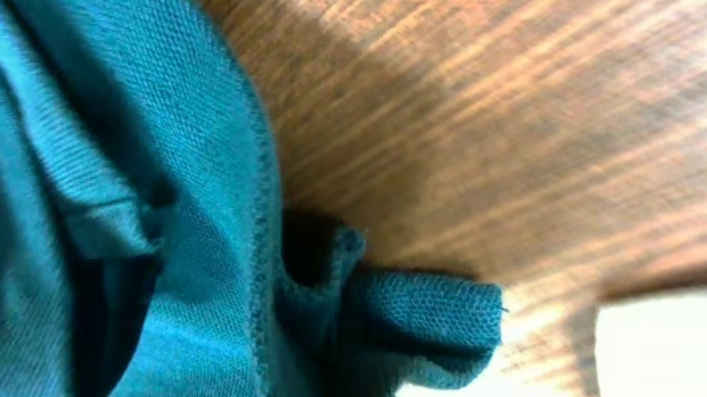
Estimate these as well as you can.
estimated 3D distance, the spot at pixel (188, 20) to the spot at pixel (586, 376) - 10.1 centimeters
camera-to-spot at pixel (428, 223) distance - 8.1 centimeters
lens-to-spot at pixel (251, 47) distance - 7.3 centimeters
the spot at pixel (188, 20) camera depth - 6.7 centimeters
d(the spot at pixel (168, 41), the spot at pixel (611, 105)) - 6.9 centimeters
